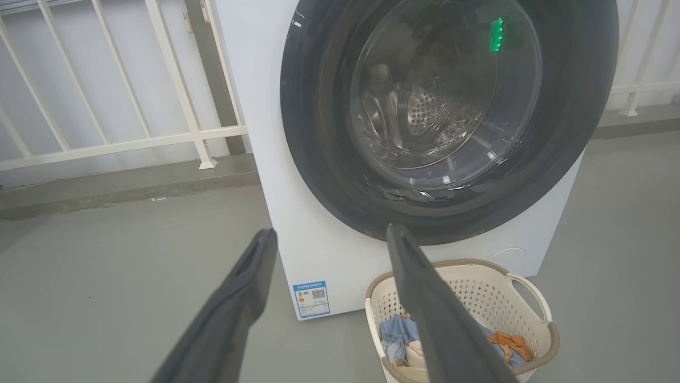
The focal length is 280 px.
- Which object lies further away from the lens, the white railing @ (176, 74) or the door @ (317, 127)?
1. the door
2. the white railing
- 2. the white railing
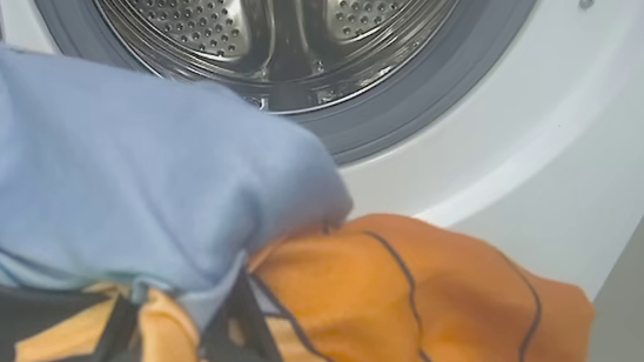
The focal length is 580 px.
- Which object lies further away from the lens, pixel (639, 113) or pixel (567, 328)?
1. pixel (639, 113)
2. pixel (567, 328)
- 1. pixel (639, 113)
